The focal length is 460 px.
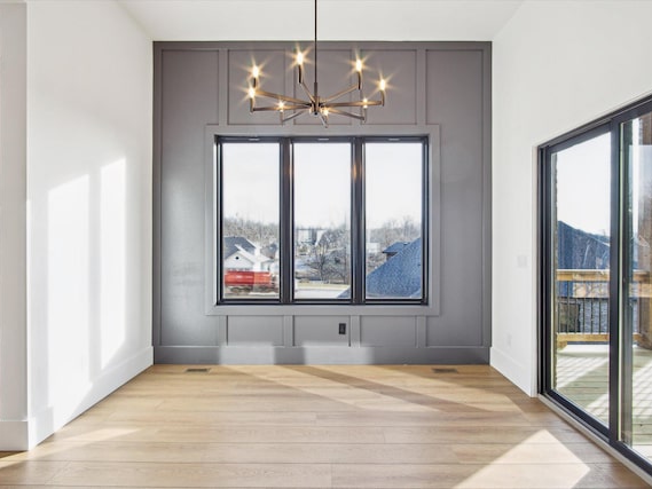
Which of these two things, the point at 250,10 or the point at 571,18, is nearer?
the point at 571,18

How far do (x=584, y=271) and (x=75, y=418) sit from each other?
148 inches

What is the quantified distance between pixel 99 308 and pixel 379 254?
2.70 m

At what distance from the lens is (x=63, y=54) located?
319 centimetres

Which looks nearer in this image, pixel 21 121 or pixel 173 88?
pixel 21 121

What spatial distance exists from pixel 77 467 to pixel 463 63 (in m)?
4.71

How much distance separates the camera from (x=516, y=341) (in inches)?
162

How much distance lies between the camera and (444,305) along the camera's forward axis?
4762 millimetres

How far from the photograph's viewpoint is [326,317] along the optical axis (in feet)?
15.7

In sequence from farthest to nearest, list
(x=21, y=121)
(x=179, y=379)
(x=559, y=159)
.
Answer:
1. (x=179, y=379)
2. (x=559, y=159)
3. (x=21, y=121)

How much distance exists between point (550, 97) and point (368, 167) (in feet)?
6.23

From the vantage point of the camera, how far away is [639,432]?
2.61m

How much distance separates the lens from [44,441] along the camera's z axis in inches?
116

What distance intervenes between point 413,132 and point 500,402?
2.70m

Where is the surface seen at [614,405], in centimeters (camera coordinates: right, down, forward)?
(175, 98, 278)

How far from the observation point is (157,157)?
475 centimetres

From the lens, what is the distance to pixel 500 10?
4.09 m

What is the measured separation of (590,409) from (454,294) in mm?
1821

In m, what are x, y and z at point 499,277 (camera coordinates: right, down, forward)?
(1.72, 0.33, 4.57)

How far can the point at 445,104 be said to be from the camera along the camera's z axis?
475 centimetres

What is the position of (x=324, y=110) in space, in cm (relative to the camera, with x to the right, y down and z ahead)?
(-1, -91, 313)

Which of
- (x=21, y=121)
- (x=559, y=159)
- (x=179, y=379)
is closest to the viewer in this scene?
(x=21, y=121)

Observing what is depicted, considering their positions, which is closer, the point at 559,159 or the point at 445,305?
the point at 559,159
